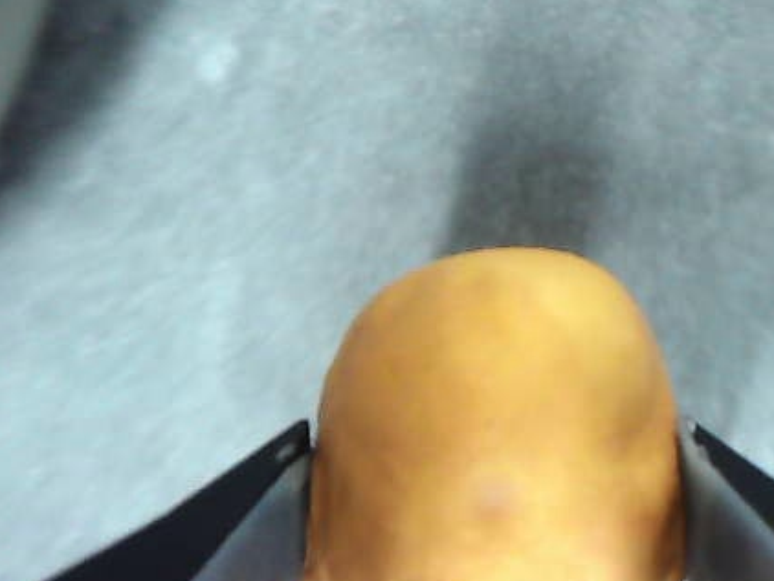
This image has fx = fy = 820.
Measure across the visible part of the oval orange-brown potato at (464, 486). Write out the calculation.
Real span: about 5.0 cm
Edge pixels: (312, 486), (677, 486)
Span in pixels = 677 - 312 = 365 px
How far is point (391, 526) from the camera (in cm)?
10.0
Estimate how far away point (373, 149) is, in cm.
16.5
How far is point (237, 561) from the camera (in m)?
0.096
